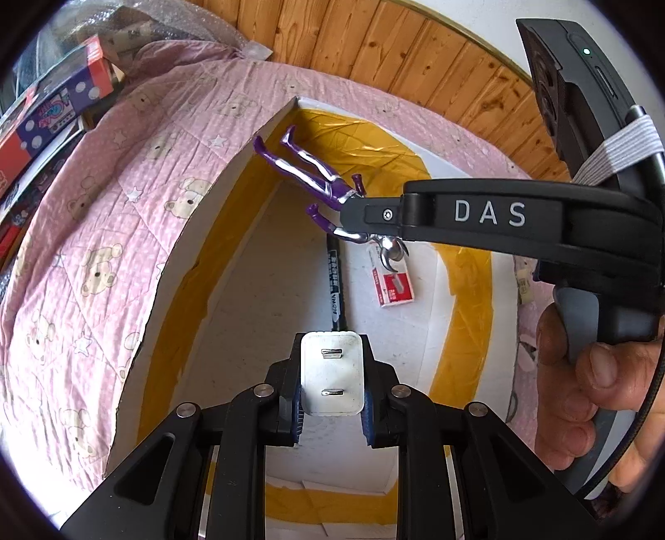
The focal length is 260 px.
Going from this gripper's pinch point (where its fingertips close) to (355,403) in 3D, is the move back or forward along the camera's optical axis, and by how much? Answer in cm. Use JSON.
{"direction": "back", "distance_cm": 4.9}

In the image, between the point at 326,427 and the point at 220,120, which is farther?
the point at 220,120

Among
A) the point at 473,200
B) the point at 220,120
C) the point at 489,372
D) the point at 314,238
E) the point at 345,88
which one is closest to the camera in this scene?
the point at 473,200

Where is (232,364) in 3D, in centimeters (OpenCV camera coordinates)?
(-8.6, 7.9, 20.6)

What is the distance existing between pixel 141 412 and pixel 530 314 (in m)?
0.50

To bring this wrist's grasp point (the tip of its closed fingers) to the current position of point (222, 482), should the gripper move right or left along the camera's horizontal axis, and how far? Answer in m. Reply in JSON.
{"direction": "left", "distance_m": 0.024}

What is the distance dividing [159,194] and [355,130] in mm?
228

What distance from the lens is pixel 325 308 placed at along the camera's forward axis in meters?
0.25

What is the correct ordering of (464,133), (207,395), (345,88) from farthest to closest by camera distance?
(464,133) > (345,88) > (207,395)

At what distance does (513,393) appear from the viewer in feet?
0.87

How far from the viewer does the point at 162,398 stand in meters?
0.14

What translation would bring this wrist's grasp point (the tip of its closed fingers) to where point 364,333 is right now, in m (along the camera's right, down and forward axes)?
(0.035, 0.023, 0.118)

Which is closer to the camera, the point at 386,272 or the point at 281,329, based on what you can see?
the point at 281,329

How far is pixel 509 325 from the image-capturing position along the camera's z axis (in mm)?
157

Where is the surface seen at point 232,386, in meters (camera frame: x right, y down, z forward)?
(-0.085, 0.097, 0.199)

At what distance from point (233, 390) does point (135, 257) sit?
16.9 cm

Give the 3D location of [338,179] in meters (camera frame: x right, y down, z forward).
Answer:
(0.006, -0.058, 0.149)

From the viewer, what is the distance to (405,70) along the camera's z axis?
15.43 inches

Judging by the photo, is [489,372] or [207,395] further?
[207,395]

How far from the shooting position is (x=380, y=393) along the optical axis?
7.8cm

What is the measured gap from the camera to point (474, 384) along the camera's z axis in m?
0.17

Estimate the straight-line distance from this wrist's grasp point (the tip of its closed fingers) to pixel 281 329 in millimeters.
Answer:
108

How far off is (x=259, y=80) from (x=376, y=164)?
0.33 m

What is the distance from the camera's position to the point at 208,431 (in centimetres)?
6.3

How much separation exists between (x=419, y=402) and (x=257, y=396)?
5.3 cm

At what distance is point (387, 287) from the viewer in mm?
256

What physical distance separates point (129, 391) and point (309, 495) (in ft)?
0.55
